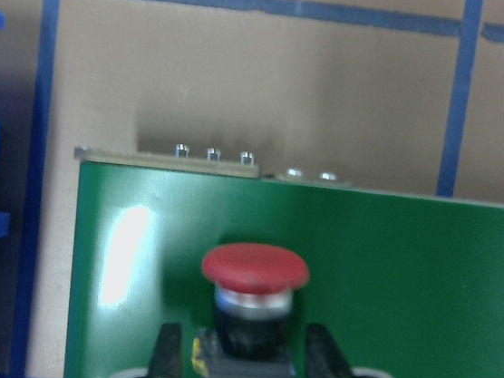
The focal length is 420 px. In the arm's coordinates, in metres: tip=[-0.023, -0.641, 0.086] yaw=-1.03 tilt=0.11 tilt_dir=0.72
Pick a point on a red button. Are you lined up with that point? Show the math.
Red button: at (254, 268)
Where the gripper would land: (248, 346)
Gap right in the image ~ 0.002 m
Gap up in the image ~ 0.029 m
Image right, in the arm's axes = (cos(yaw), sin(yaw)) = (cos(-1.03), sin(-1.03)) = (0.515, -0.857)
Image up, in the arm's axes = (-sin(yaw), cos(yaw)) = (0.857, 0.515)
Move = gap right * image right + gap up * image up = 0.002 * (0.515, -0.857) + 0.029 * (0.857, 0.515) = (0.026, 0.013) m
Target = tip + move = (-0.023, -0.641) + (0.026, 0.013) = (0.003, -0.628) m
Length of the move = sqrt(0.026**2 + 0.013**2) = 0.029 m
Lined up (within 0.02 m)? 0.029 >= 0.02, so no
